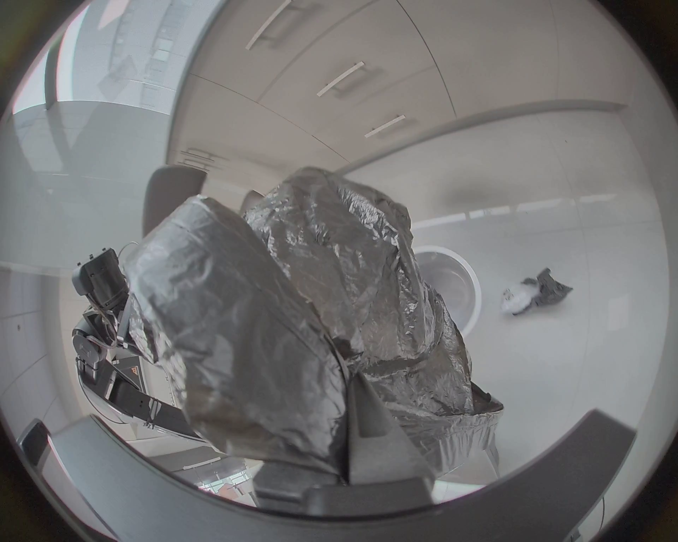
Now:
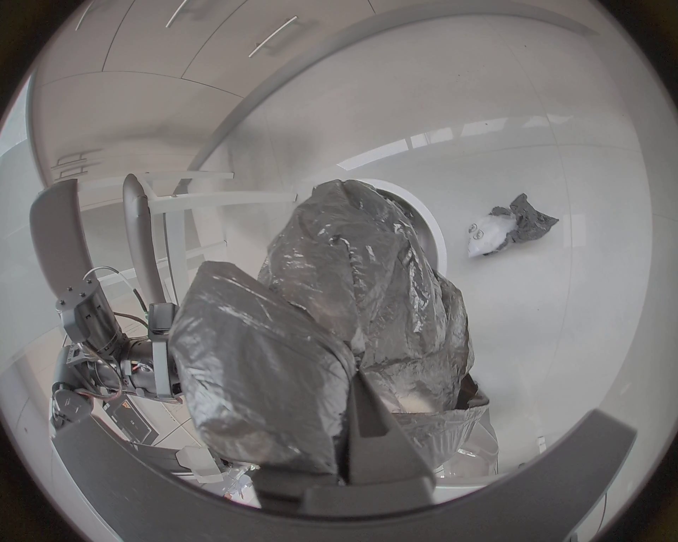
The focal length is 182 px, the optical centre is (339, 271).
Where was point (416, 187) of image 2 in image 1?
[468, 254]
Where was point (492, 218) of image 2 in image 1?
[522, 286]
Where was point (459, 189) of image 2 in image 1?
[500, 260]
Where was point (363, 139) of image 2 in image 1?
[434, 211]
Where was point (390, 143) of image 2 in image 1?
[453, 218]
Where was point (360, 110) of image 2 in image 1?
[434, 189]
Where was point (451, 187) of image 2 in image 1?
[494, 257]
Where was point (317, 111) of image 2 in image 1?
[402, 182]
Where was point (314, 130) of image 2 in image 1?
[398, 196]
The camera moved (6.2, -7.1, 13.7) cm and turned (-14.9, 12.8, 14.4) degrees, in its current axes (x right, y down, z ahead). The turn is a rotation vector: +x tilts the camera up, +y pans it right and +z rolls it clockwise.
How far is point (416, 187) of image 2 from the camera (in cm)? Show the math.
Same point in image 1: (468, 254)
Lens distortion: too large to triangulate
Depth ~ 40.4 cm
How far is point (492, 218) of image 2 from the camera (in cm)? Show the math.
Same point in image 1: (522, 286)
Lens distortion: too large to triangulate
Depth ~ 31.2 cm
